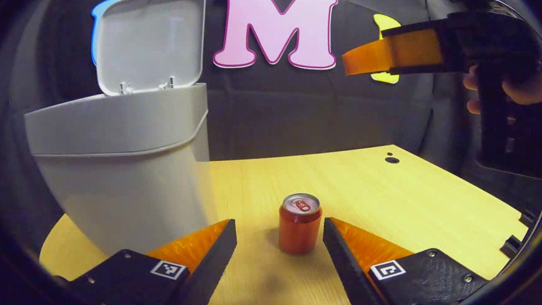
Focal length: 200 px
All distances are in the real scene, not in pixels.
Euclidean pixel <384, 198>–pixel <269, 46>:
21 in
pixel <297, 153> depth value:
26 in
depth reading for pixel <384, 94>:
24 in
